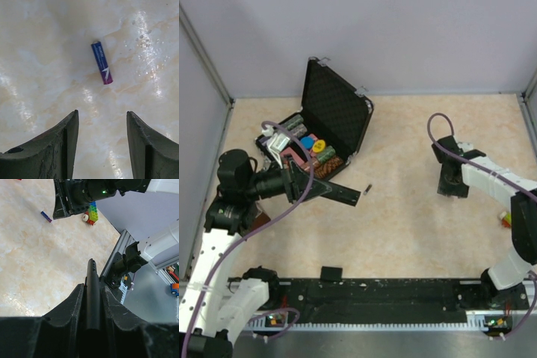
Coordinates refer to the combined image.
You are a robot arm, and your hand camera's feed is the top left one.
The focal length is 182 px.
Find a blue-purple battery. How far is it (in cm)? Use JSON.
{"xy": [102, 62], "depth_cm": 18.2}
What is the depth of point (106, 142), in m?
0.226
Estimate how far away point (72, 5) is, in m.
0.166
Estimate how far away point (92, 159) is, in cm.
23.4
